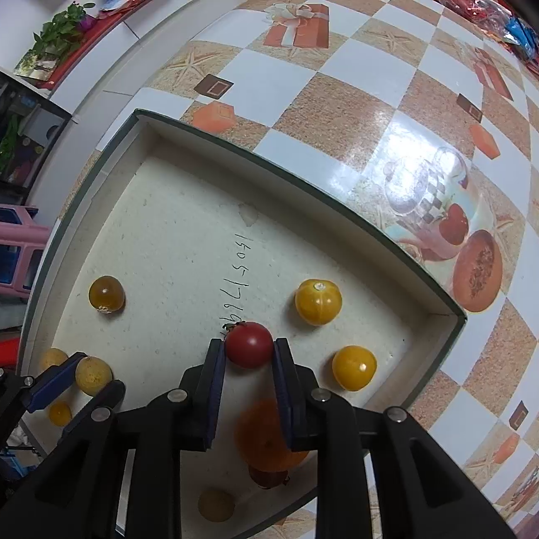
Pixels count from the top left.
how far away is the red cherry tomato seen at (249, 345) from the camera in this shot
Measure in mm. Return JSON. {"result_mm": 113}
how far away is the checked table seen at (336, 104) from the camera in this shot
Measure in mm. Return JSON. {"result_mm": 130}
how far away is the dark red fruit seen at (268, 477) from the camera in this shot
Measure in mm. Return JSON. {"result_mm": 111}
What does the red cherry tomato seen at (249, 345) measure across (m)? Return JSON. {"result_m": 0.023}
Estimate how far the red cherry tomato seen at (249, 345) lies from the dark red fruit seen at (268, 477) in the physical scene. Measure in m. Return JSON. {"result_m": 0.080}
